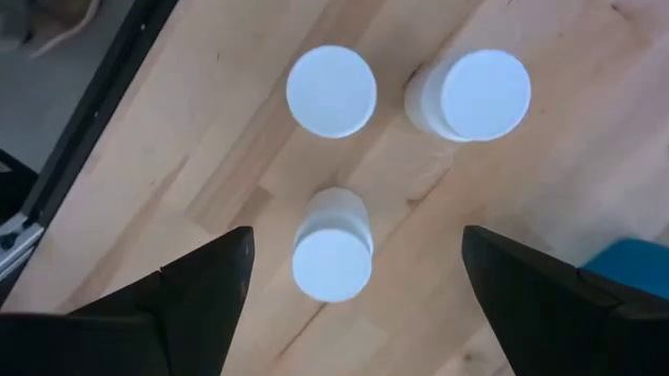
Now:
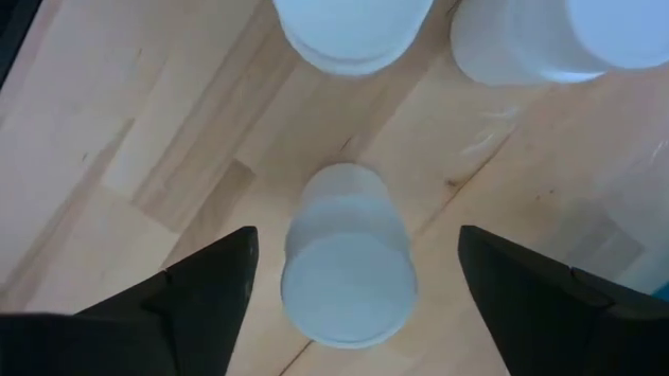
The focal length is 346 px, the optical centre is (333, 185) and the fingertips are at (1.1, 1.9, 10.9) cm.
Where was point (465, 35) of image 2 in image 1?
[410, 104]
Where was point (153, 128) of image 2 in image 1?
[201, 163]
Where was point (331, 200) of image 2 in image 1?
[325, 213]
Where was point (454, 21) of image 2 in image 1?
[405, 93]
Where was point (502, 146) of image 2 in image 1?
[444, 176]
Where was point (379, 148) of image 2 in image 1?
[359, 177]
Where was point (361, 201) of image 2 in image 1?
[345, 214]
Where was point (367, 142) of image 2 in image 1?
[350, 173]
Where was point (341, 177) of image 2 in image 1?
[333, 197]
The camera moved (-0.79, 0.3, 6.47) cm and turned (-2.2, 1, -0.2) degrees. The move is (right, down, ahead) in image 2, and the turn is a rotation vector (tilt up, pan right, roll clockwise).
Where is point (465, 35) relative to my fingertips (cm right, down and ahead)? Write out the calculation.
Same point in image 1: (410, 104)
Lens distortion: small
Corrected for the turn = (410, 104) rotated by (2.2, -1, 0.2) degrees = (405, 90)
Parallax in x = 405 - 465 = -60 px
Pixels from centre = 405 - 333 = 72 px
Depth = (focal length × move right - pixels from centre × move ahead) / parallax = (346 × (-0.79) - 72 × 6.47) / (-60) = (-273.34 - 465.84) / (-60) = -739.18 / (-60) = 12.3 cm
Right of the camera = (x - centre x) × depth / focal length = (465 - 333) × 12.3 / 346 = 4.7 cm
Down from the camera = (y - centre y) × depth / focal length = (35 - 185) × 12.3 / 346 = -5.3 cm
Offset = (right, down, depth) - fingertips = (4.7, -5.3, 12.3) - (1.1, 1.9, 10.9) = (3.6, -7.2, 1.4) cm
Would the fingertips close on that exact spot? no
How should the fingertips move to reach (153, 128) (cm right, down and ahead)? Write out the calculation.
Same point in image 1: (201, 163)
Lens distortion: small
Corrected for the turn = (201, 163) rotated by (2.2, -1, 0.2) degrees = (194, 149)
Parallax in x = 194 - 153 = 41 px
Pixels from centre = 194 - 333 = -139 px
Depth = (focal length × move right - pixels from centre × move ahead) / parallax = (346 × (-0.79) - (-139) × 6.47) / 41 = (-273.34 - (-899.33)) / 41 = 625.99 / 41 = 15.3 cm
Right of the camera = (x - centre x) × depth / focal length = (153 - 333) × 15.3 / 346 = -8.0 cm
Down from the camera = (y - centre y) × depth / focal length = (128 - 185) × 15.3 / 346 = -2.5 cm
Offset = (right, down, depth) - fingertips = (-8.0, -2.5, 15.3) - (1.1, 1.9, 10.9) = (-9.1, -4.4, 4.4) cm
Would the fingertips close on that exact spot? no
